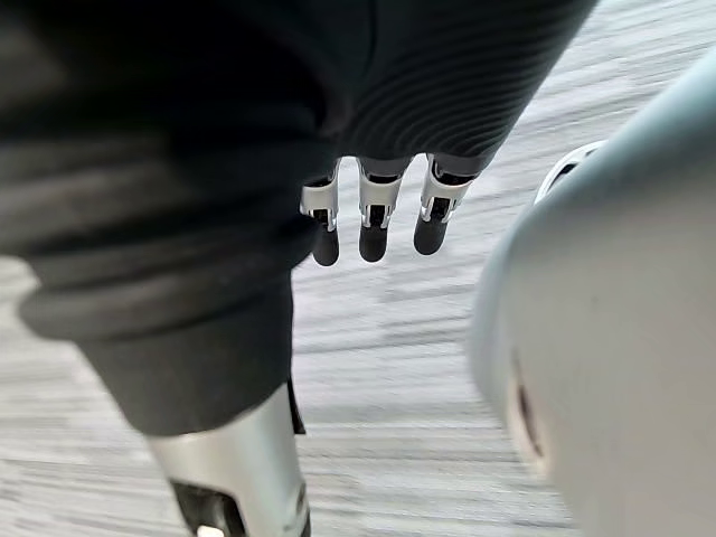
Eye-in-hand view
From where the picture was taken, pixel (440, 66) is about 2.5 inches away.
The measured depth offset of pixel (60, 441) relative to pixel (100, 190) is 33.4 inches.
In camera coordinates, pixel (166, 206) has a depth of 1.8 inches.
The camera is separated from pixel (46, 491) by 34.5 inches.
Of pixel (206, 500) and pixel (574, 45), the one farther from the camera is pixel (574, 45).
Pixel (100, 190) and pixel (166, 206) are 0.3 inches apart.
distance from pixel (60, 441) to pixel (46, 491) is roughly 5.4 inches
